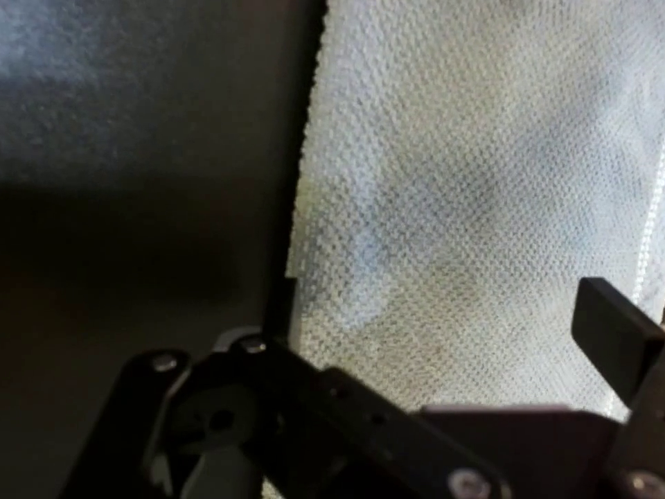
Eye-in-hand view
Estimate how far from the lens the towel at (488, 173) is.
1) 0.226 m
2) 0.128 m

1

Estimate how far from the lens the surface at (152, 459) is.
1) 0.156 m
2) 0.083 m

2

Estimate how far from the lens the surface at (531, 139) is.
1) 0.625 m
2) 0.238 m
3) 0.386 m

2

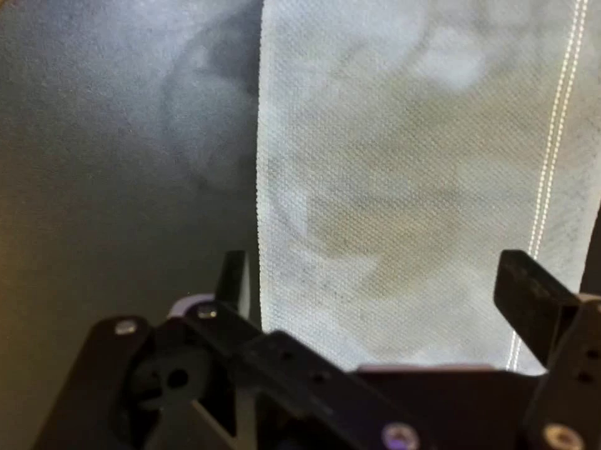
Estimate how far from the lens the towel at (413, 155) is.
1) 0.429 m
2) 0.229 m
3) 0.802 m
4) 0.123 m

1

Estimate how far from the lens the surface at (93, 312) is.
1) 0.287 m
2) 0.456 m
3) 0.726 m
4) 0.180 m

2

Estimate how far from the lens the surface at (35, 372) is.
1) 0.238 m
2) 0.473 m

2

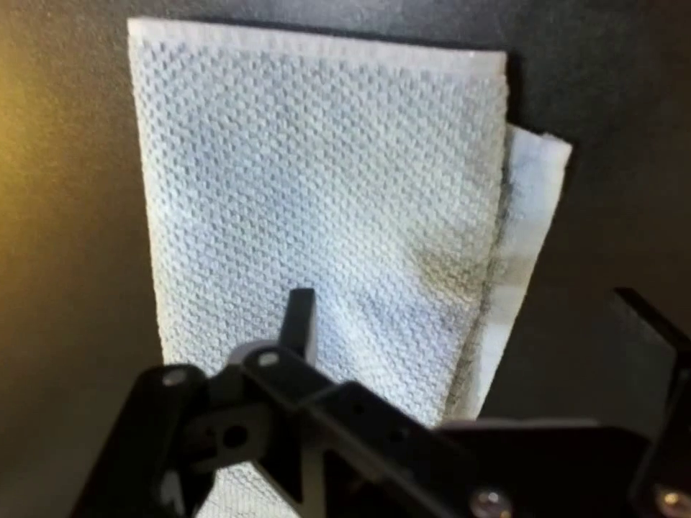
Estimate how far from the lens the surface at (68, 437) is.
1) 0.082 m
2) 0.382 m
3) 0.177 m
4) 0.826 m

2

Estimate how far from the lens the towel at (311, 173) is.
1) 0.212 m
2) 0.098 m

1

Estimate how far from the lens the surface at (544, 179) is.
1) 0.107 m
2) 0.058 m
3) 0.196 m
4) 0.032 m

3

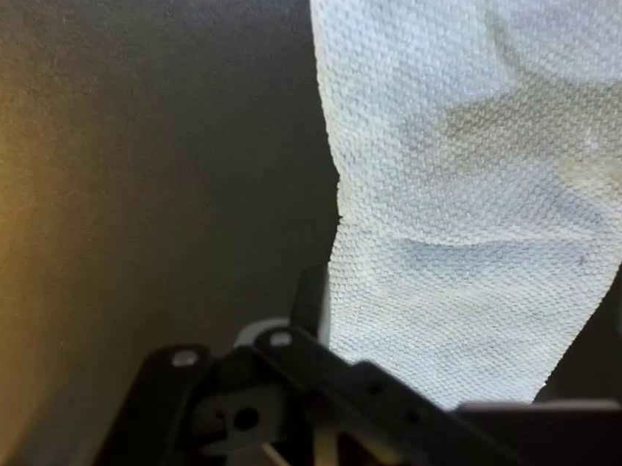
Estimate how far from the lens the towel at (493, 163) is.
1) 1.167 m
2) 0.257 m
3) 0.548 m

2

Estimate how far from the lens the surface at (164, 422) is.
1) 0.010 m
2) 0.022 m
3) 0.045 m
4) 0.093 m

4

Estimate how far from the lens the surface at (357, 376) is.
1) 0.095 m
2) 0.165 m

1

